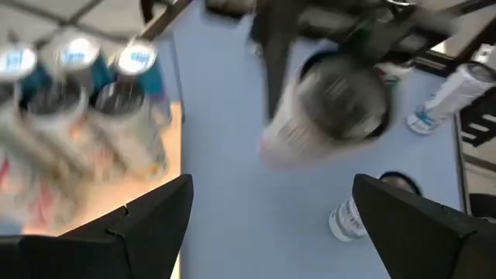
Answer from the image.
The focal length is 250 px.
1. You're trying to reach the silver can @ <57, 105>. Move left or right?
Left
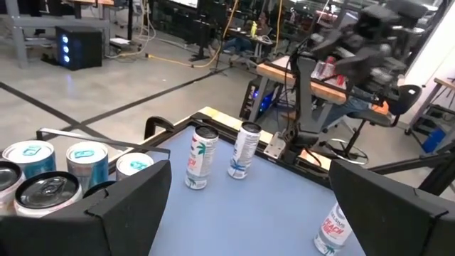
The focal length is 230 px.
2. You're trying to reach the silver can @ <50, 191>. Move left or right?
Left
